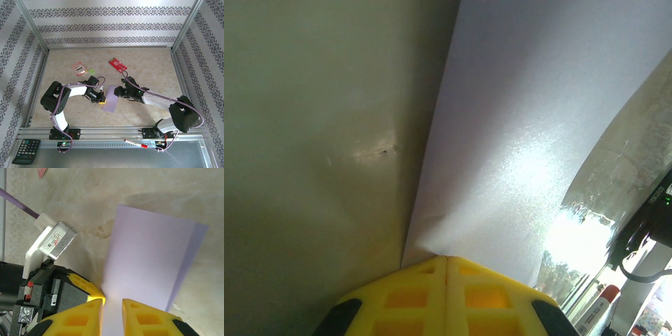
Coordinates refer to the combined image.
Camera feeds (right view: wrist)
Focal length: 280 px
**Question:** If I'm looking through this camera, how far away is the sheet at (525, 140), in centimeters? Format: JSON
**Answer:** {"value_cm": 9.8}

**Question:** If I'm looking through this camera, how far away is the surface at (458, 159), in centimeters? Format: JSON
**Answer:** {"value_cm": 7.8}

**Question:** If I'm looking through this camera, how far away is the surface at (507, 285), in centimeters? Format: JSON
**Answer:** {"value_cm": 7.1}

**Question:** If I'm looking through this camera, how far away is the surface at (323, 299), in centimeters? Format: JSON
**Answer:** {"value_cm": 6.5}

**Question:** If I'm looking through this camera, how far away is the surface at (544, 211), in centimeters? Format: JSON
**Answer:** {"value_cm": 13.7}

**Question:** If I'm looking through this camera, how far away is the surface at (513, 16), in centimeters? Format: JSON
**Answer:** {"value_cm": 6.9}

